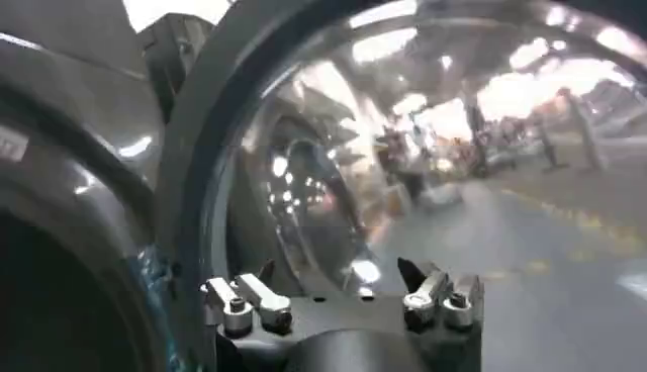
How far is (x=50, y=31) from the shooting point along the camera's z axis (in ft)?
1.17

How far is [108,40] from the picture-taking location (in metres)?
0.42

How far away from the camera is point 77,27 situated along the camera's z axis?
1.257ft

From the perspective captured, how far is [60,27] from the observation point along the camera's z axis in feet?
1.20

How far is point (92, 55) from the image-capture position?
1.299 ft

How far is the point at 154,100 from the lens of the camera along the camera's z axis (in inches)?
17.94

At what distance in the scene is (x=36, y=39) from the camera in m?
0.34
